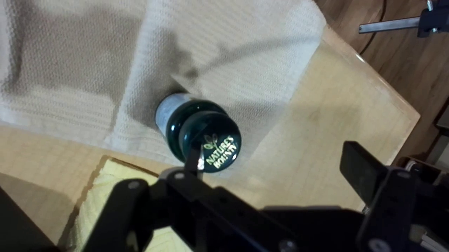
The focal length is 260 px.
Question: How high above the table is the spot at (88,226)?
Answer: Its height is 0.7 inches.

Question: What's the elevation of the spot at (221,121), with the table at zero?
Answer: Its height is 3.9 inches.

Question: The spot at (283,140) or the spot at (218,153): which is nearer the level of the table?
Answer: It's the spot at (283,140).

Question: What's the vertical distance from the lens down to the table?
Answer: It's 10.1 inches up.

